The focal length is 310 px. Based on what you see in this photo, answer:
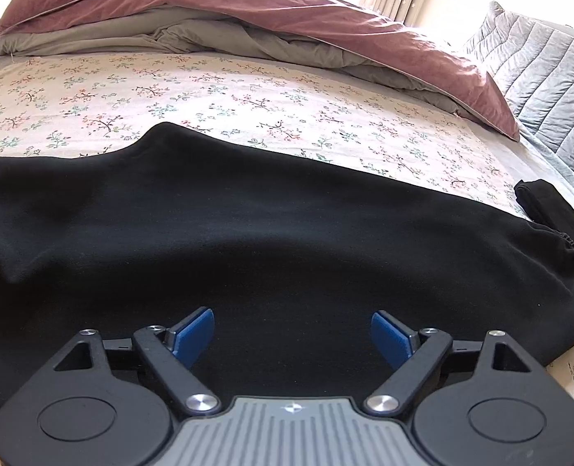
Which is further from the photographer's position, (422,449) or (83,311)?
(83,311)

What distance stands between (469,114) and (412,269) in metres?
0.817

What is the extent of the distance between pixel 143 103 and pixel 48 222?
0.831ft

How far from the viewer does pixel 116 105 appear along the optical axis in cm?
34.2

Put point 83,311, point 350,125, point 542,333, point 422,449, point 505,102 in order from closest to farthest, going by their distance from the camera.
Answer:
point 422,449 → point 83,311 → point 542,333 → point 350,125 → point 505,102

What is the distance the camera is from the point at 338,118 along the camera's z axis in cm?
45.4

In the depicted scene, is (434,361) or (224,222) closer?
(434,361)

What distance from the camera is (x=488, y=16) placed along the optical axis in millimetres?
1128

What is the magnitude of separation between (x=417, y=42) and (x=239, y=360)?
88.8 centimetres

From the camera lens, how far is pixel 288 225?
0.234 metres

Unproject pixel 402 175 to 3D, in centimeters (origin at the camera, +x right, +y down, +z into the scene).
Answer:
(14.4, -7.2, 36.1)

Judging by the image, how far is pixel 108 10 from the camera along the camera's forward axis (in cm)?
49.9

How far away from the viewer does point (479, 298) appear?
0.235 metres

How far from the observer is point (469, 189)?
40.6 cm

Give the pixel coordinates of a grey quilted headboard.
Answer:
[570,85]

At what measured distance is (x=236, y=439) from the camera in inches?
1.87

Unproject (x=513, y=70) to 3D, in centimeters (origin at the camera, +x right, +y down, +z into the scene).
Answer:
(106.6, -78.5, 100.0)

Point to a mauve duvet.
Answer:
(261, 15)

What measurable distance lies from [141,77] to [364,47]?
1.717 ft
